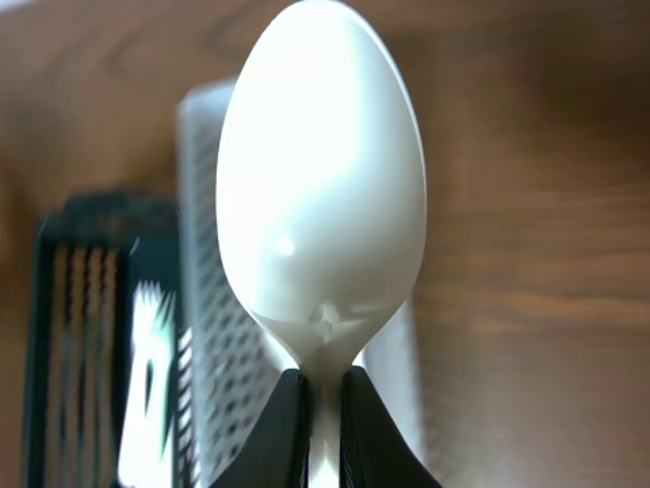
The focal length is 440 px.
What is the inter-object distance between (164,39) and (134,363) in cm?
28.9

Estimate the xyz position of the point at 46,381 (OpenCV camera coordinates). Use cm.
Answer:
(-19.6, 9.7, 30.4)

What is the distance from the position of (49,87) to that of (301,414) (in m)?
0.497

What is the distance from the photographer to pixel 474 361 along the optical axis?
0.938ft

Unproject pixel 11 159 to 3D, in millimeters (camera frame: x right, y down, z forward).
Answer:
(-328, -89, 449)

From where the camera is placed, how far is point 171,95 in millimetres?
388

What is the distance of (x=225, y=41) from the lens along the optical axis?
14.74 inches

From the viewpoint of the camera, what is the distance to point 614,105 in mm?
275

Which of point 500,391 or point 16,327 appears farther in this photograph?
point 16,327

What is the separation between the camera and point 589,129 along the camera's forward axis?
0.913ft

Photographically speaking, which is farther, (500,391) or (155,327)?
(155,327)

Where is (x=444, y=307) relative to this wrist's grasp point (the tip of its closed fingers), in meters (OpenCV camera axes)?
(0.082, 0.008, 0.200)

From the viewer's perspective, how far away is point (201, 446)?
258mm

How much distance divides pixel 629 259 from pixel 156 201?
11.43 inches

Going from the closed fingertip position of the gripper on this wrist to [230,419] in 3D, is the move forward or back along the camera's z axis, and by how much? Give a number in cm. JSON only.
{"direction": "forward", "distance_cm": 18.4}

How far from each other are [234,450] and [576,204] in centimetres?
26.6

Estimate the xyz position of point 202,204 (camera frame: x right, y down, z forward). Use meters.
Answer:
(-0.076, -0.025, 0.272)

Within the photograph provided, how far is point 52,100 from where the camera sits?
43.7 centimetres

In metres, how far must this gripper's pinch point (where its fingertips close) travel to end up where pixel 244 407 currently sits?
0.220

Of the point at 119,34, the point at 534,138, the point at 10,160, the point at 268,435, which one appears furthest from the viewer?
the point at 10,160

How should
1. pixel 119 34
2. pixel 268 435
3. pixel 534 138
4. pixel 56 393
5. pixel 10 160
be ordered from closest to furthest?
pixel 268 435 < pixel 534 138 < pixel 56 393 < pixel 119 34 < pixel 10 160

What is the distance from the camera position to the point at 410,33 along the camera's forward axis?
0.323 metres

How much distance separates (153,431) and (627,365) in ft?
1.108

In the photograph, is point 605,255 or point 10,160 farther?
point 10,160

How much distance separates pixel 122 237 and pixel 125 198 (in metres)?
0.089

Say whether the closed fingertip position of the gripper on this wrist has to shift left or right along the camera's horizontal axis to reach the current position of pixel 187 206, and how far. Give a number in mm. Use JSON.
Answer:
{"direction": "left", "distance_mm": 81}

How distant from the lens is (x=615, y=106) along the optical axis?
0.902 feet
